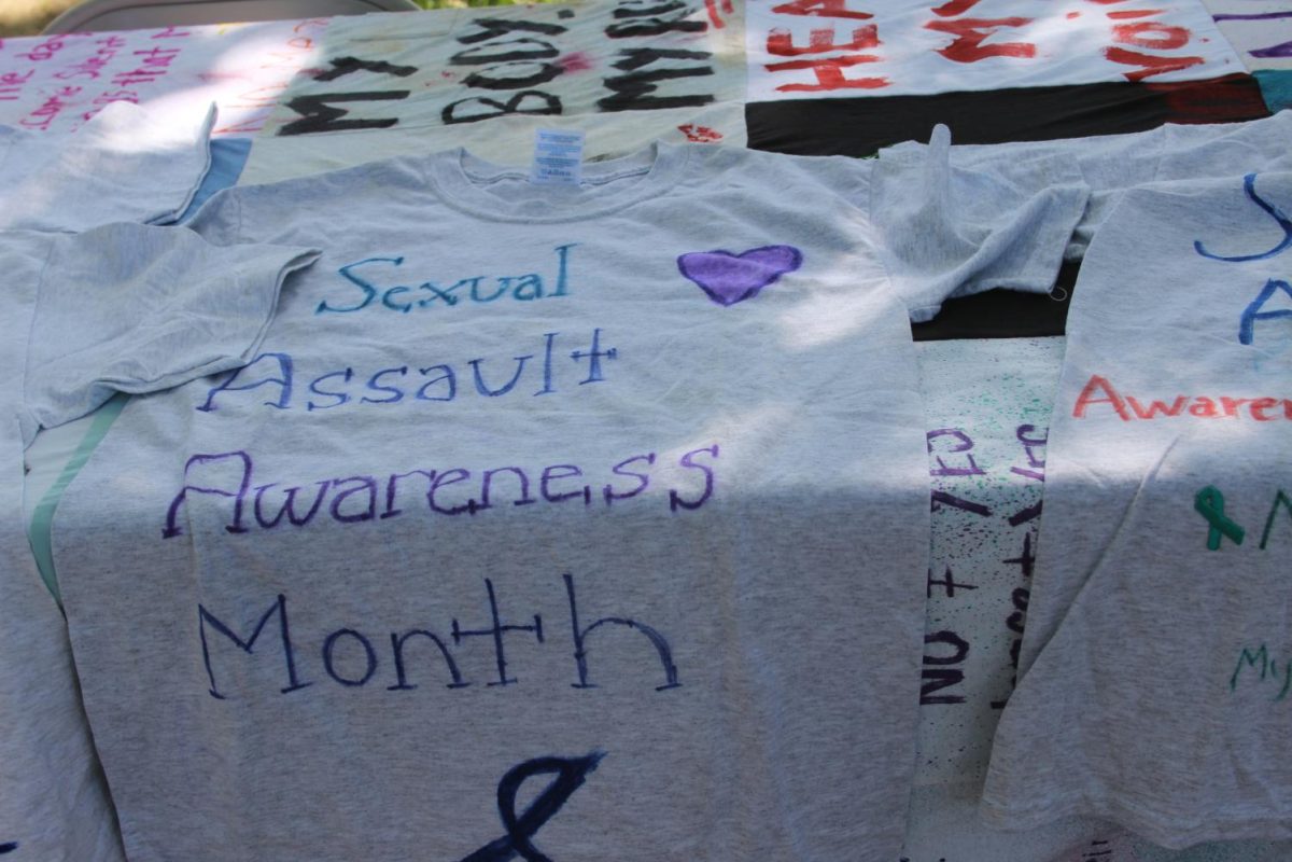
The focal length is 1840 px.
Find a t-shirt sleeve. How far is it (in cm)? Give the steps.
Pixel: (144, 315)
Opposite edges: (28, 358), (316, 252)
Size in the image = sqrt((316 - 28)**2 + (358 - 252)**2) = 307 px
Actual size ~ 19.0 cm
Depth = focal length * actual size / size in the image = 1840 * 19.0 / 307 = 113.9 cm
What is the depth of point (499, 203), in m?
1.242
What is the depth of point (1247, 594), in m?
0.990
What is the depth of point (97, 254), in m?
1.196
